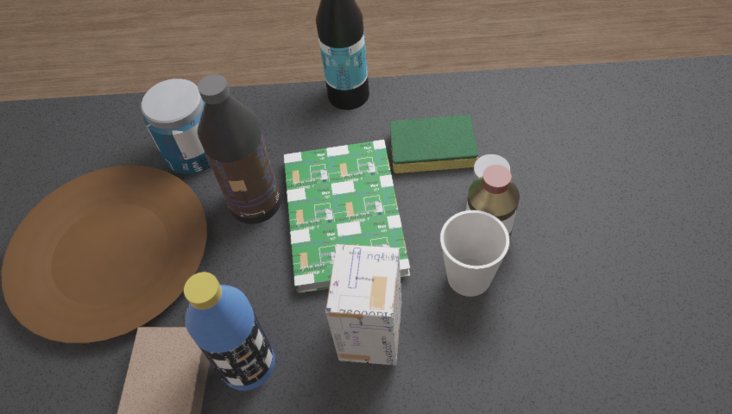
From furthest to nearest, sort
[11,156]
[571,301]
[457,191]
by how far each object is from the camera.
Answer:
[11,156] > [457,191] > [571,301]

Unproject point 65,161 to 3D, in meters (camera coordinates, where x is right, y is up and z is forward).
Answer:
(-0.418, 0.063, 0.895)

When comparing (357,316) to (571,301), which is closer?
(357,316)

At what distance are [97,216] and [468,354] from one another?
50.0 centimetres

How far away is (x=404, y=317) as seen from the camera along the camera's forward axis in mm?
731

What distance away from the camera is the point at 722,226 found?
2.526 ft

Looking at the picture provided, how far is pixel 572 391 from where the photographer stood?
2.207 ft

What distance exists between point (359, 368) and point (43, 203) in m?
0.468

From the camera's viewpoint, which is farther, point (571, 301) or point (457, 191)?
point (457, 191)

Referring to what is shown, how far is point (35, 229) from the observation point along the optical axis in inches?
32.17

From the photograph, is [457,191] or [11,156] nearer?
[457,191]

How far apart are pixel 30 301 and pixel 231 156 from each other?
30.5cm

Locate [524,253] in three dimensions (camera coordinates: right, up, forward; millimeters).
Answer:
(189, -55, 767)

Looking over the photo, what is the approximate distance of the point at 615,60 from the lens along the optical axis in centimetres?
205.6

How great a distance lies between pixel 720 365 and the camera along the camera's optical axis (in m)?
0.678

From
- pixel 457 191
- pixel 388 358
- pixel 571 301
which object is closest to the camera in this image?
pixel 388 358

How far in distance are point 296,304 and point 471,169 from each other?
288 millimetres

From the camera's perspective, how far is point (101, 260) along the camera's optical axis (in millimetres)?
795

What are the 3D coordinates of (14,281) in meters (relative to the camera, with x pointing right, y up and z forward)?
(-0.423, -0.090, 0.774)

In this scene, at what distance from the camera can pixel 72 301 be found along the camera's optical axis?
766mm

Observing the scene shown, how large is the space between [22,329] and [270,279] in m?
0.294

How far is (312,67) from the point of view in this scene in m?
2.129

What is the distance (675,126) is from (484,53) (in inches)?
51.84
